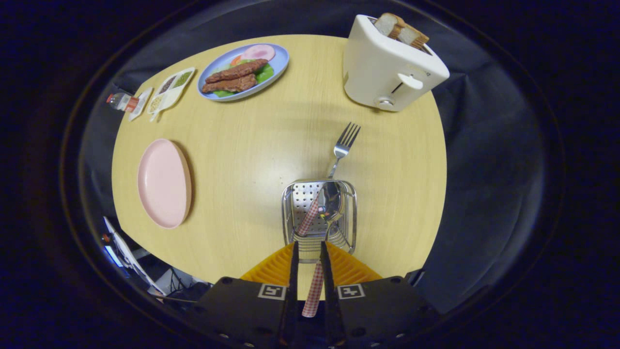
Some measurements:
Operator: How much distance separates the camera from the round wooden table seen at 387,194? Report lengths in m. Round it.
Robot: 0.26 m
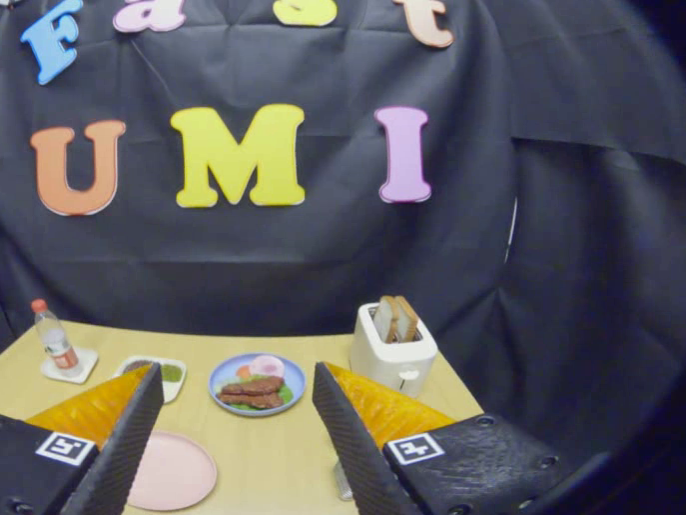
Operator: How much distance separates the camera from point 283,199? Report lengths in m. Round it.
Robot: 0.84 m
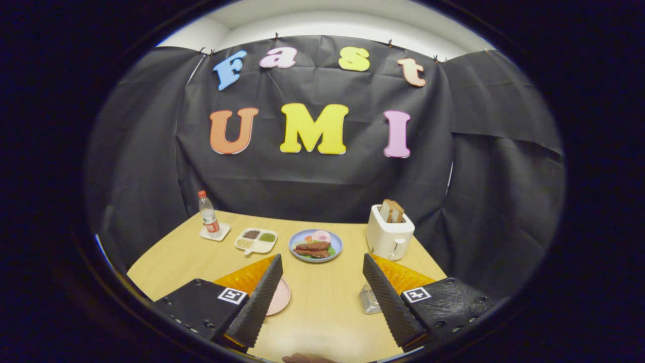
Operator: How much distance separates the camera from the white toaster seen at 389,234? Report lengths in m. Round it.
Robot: 0.47 m
